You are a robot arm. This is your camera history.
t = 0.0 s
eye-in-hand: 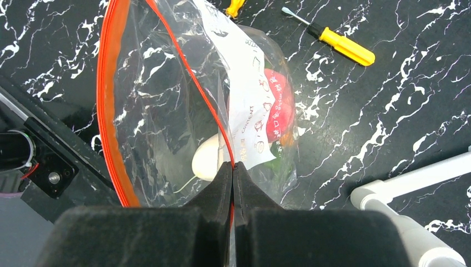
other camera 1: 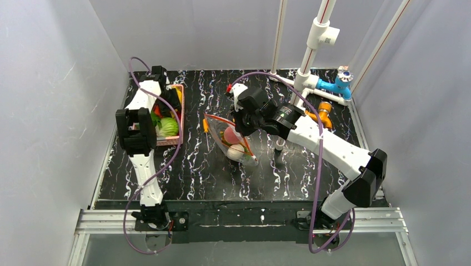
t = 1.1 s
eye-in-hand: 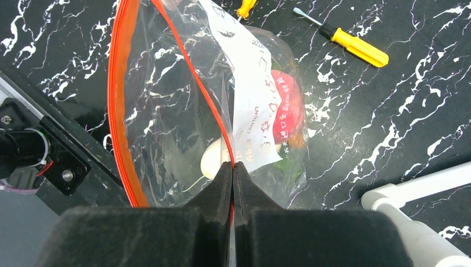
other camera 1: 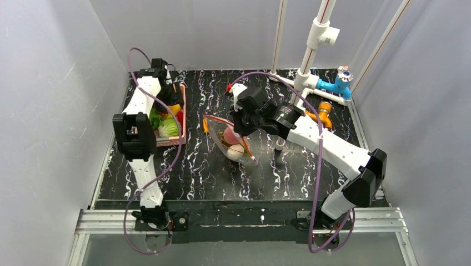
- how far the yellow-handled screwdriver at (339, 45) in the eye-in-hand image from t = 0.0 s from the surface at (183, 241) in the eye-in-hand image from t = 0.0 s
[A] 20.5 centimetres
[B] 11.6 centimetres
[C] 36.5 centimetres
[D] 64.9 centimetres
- [C]
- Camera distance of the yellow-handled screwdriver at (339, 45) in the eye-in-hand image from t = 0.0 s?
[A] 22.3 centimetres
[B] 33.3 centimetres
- [B]
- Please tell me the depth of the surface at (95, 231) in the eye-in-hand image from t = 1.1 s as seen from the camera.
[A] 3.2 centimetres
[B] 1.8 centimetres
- [A]
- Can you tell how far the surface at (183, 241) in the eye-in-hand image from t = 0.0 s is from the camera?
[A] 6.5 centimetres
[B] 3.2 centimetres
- [B]
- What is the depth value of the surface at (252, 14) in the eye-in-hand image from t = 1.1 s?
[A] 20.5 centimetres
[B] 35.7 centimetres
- [B]
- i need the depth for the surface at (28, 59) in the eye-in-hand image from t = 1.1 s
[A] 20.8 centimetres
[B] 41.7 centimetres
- [B]
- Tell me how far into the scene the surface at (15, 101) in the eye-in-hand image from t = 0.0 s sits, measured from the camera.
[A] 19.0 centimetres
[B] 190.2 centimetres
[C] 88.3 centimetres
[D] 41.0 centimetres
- [D]
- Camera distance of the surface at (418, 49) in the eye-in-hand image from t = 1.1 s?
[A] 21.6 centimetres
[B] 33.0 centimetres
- [B]
